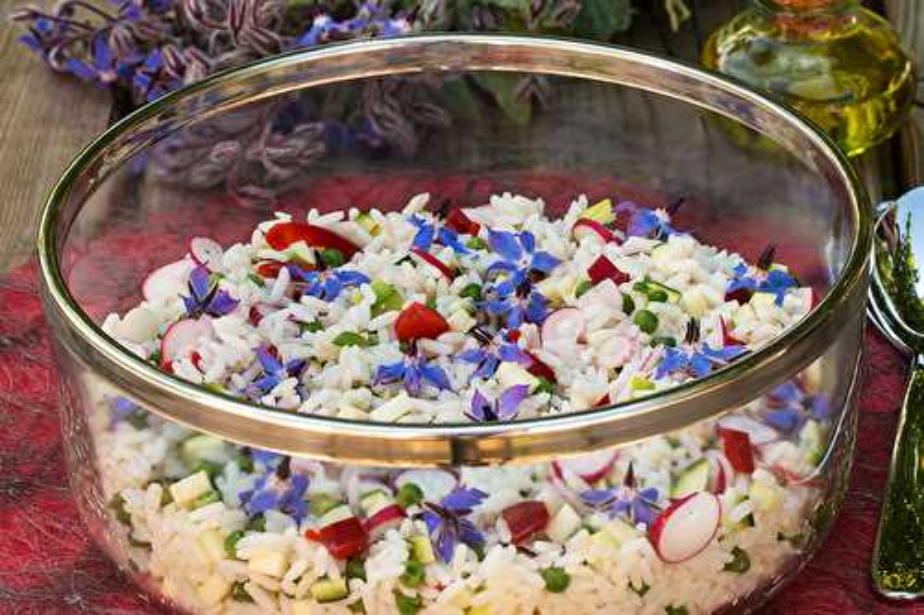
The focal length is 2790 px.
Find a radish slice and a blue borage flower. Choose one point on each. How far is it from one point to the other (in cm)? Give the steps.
Radish slice: at (686, 527), depth: about 67.2 cm
Blue borage flower: at (697, 359), depth: about 73.6 cm
Difference across the image: about 4.0 cm
Depth difference = 73.6 - 67.2 = 6.4 cm
Straight-line distance = sqrt(difference across the image^2 + depth difference^2) = sqrt(4.0^2 + 6.4^2) = 7.5 cm
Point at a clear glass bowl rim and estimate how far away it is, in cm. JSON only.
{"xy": [459, 433], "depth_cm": 64.6}
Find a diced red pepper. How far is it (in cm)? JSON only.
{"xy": [307, 237], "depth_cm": 83.4}
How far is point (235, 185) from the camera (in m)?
0.864
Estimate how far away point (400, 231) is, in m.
0.832
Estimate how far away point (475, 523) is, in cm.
66.6
